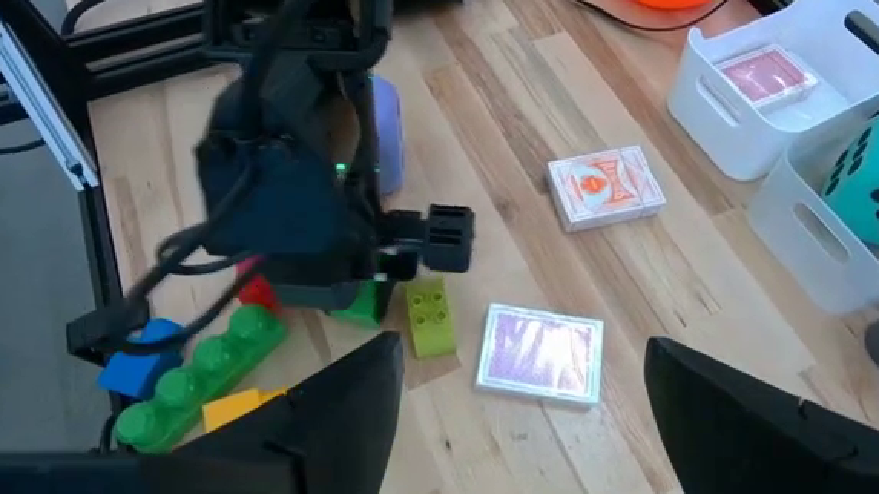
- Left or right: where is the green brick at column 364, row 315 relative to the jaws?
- Left
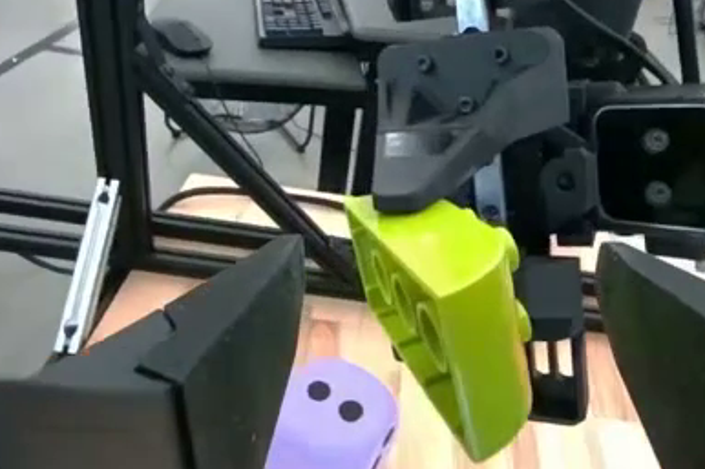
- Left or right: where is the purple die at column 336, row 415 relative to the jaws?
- Left
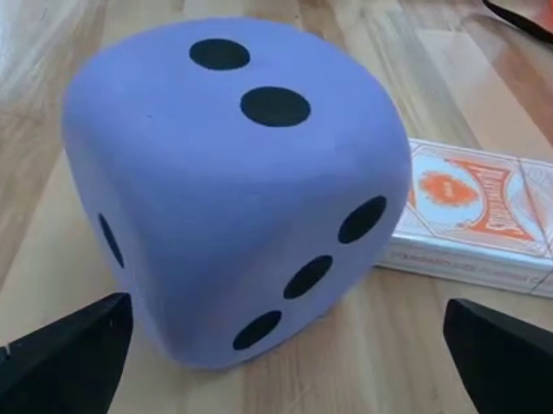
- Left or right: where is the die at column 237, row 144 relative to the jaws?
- Left
